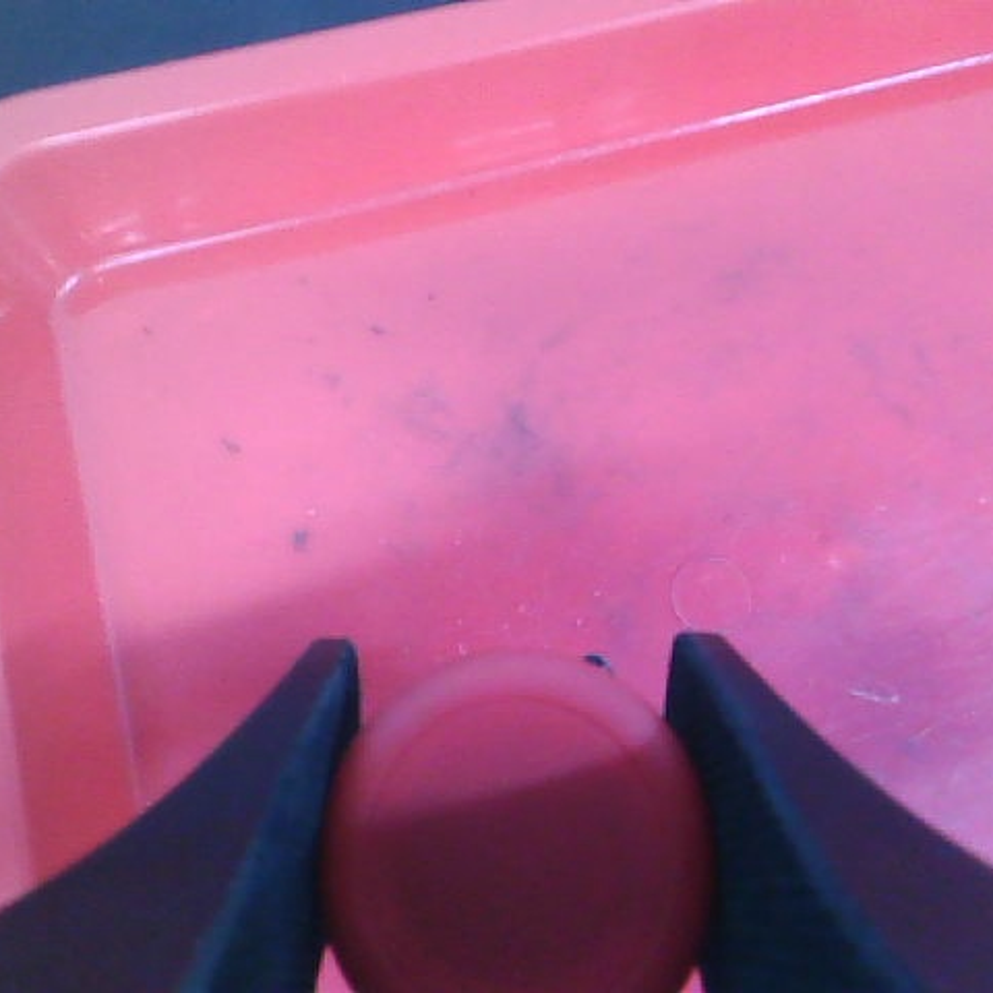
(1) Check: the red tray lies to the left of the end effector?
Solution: nope
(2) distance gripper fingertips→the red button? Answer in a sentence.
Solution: I estimate 2.7 cm.
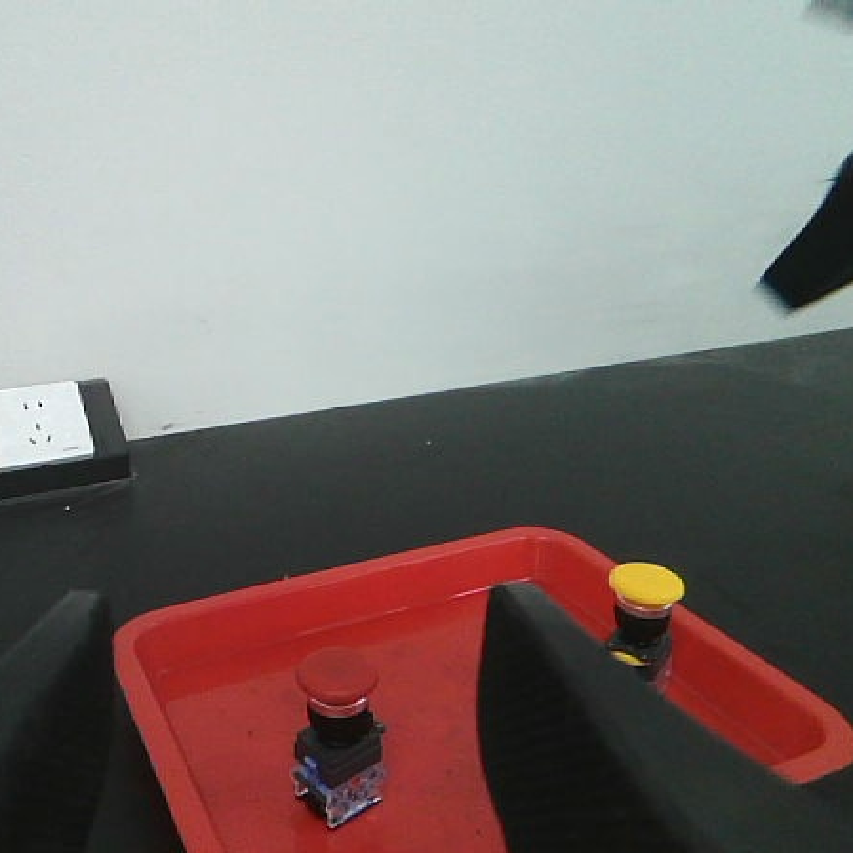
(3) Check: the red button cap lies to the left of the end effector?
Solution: nope
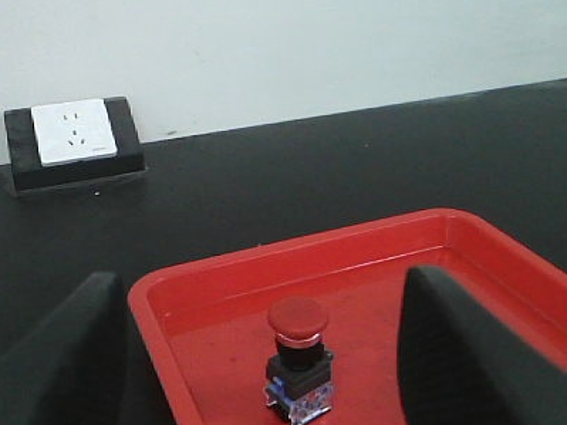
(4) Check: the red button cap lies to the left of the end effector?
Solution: nope
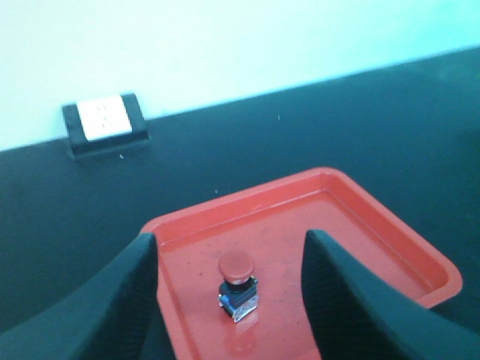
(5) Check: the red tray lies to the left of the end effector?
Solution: nope
